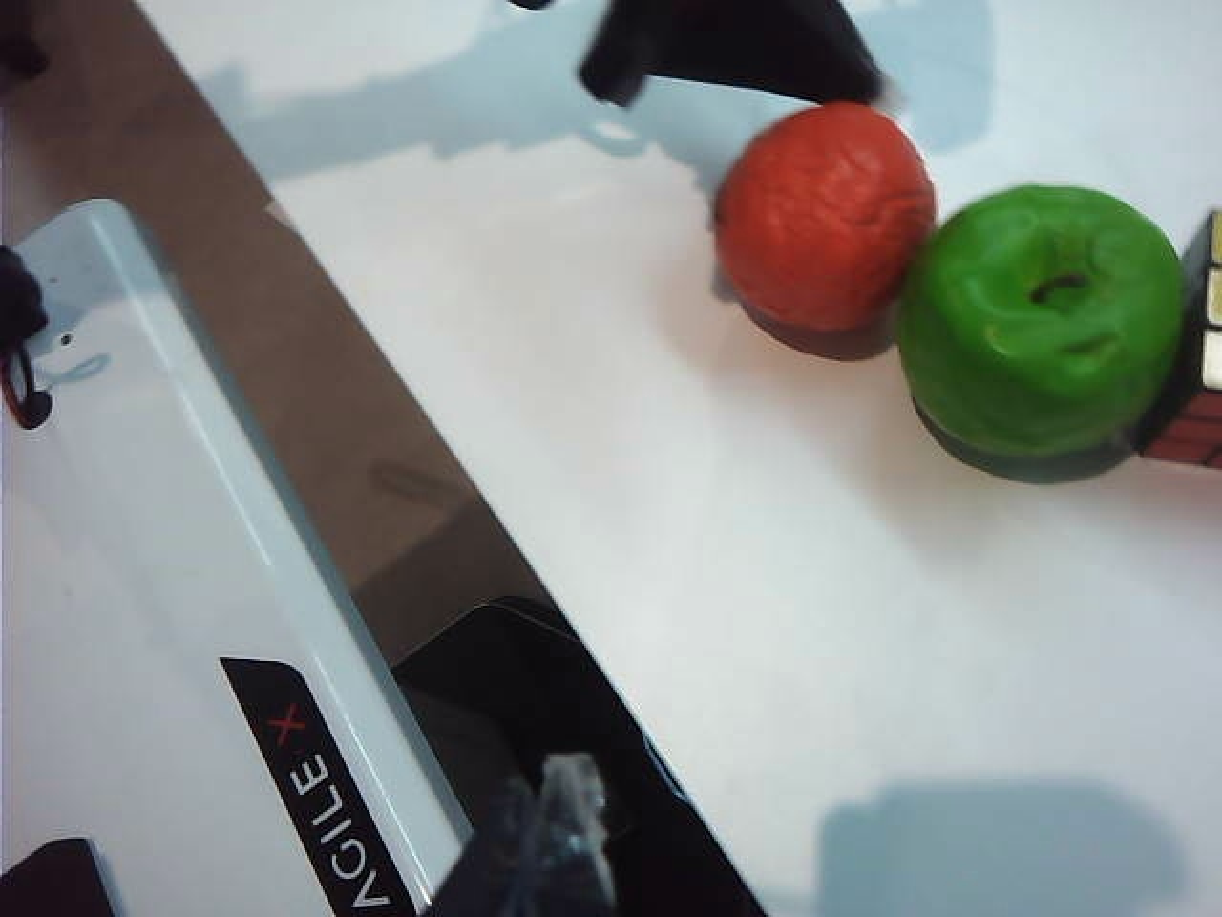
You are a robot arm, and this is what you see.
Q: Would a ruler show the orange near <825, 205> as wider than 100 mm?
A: No.
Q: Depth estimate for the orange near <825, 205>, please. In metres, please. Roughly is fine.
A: Roughly 0.27 m from the viewpoint.
